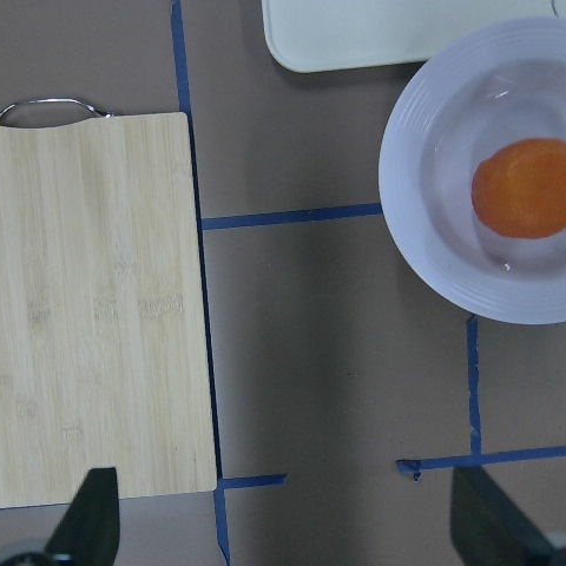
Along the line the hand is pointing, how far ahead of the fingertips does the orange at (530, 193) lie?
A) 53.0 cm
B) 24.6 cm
B)

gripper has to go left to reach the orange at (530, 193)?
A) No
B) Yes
A)

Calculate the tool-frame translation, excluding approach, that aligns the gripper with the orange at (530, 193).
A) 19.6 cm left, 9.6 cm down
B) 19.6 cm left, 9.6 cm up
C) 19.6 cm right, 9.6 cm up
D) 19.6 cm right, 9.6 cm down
C)

